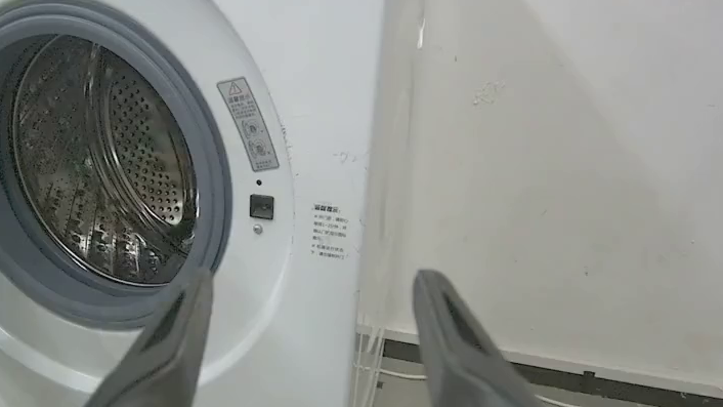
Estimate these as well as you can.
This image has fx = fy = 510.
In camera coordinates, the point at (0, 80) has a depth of 51.1 cm.
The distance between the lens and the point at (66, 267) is 58.1 cm.
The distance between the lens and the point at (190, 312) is 9.4 cm.
